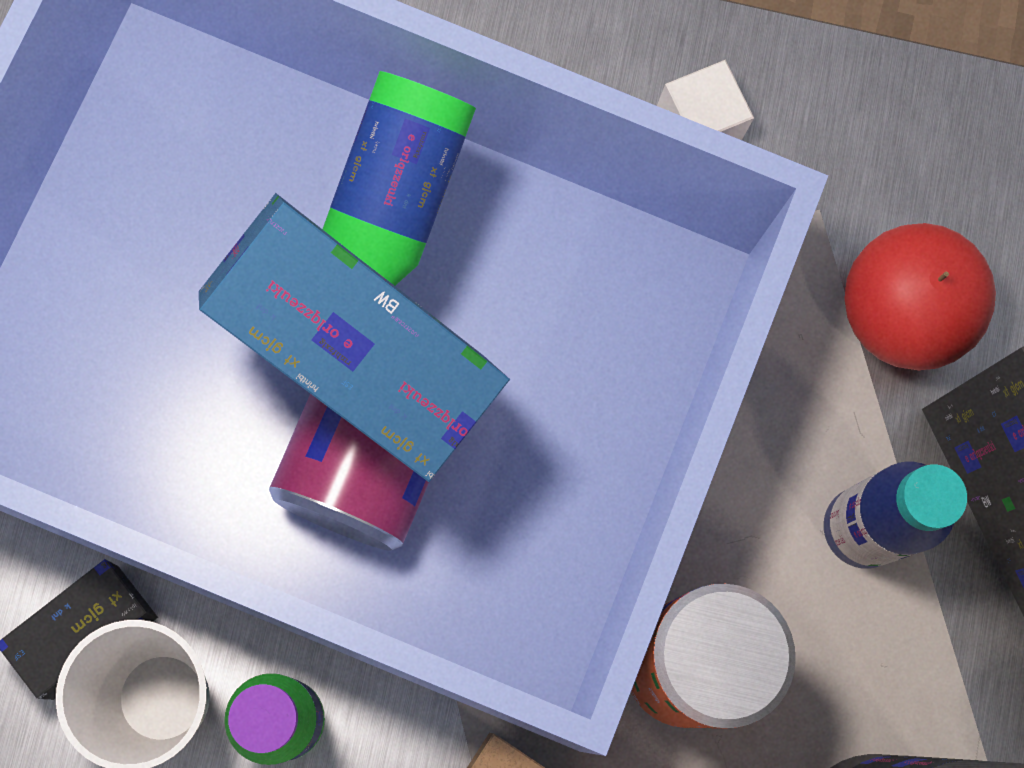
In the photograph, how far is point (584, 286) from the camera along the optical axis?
0.918 meters

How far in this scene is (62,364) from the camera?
35.13 inches

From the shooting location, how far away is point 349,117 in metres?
0.930

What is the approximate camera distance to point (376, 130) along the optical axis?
79.8 centimetres

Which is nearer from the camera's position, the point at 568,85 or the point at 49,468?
the point at 568,85

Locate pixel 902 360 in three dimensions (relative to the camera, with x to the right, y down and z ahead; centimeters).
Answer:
(20.7, -1.2, 87.8)

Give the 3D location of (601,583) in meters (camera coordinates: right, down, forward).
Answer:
(0.048, 0.106, 0.885)

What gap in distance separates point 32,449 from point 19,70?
200mm

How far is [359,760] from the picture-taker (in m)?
0.863

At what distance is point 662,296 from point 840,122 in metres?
0.149

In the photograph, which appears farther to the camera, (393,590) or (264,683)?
(393,590)

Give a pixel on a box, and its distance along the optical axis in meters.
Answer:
(70,624), 0.828 meters

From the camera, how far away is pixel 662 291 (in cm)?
92.0

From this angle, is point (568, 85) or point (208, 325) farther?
point (208, 325)

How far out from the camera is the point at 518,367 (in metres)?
0.906

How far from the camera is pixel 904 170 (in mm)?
946

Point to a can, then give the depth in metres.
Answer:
(716, 660), 0.762 metres

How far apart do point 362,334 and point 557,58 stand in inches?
11.07
